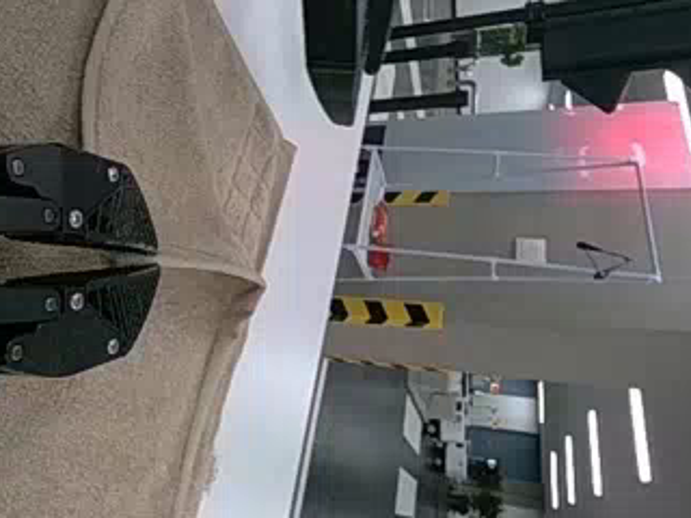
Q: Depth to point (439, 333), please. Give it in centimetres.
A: Roughly 222.0 centimetres.
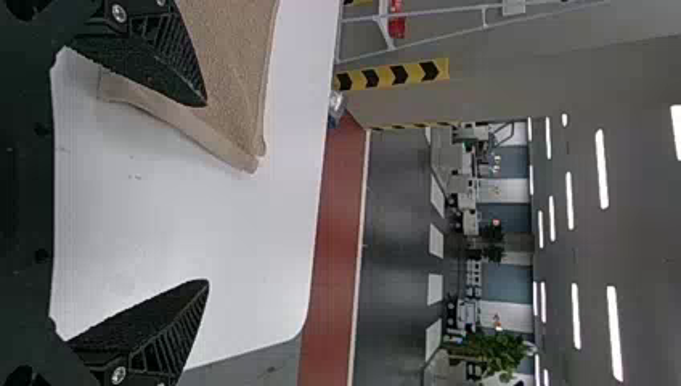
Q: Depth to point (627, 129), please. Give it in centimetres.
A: Roughly 452.6 centimetres.
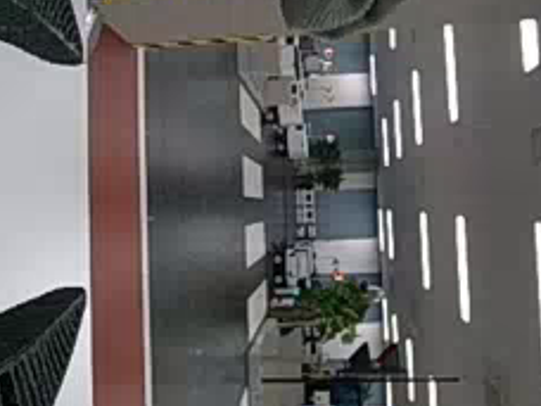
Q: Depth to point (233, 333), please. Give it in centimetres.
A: Roughly 570.1 centimetres.
